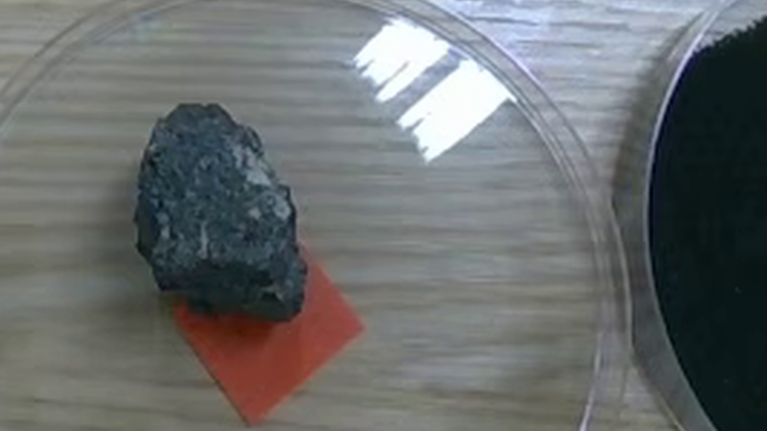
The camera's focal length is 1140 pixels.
- For my lab report, what is the width of the dark grey mineral, in cm?
- 1.9 cm.
